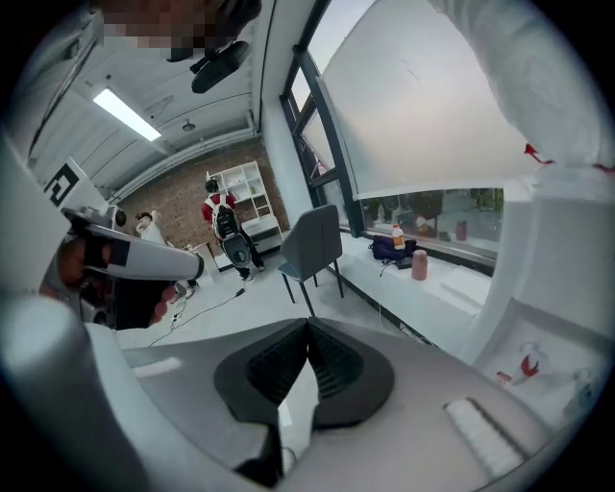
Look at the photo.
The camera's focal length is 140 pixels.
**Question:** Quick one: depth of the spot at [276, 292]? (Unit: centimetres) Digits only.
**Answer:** 164.0

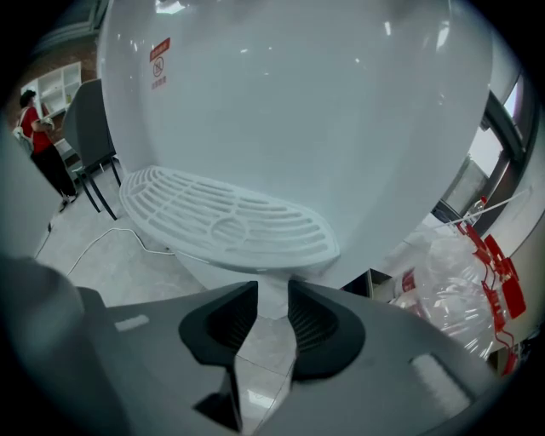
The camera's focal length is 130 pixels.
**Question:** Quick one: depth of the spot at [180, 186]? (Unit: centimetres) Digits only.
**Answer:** 9.9

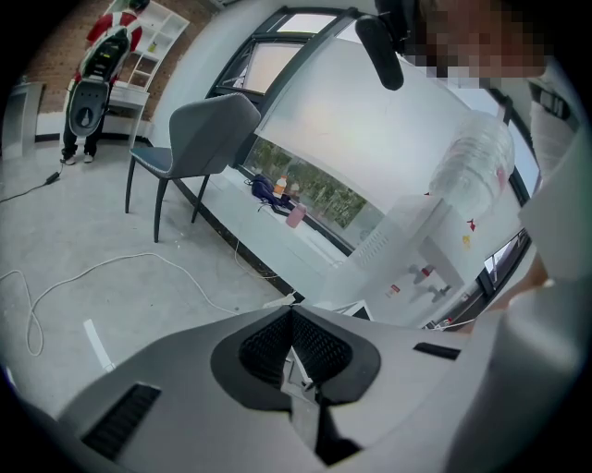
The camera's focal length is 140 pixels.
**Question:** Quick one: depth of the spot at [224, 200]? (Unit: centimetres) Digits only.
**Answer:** 89.7

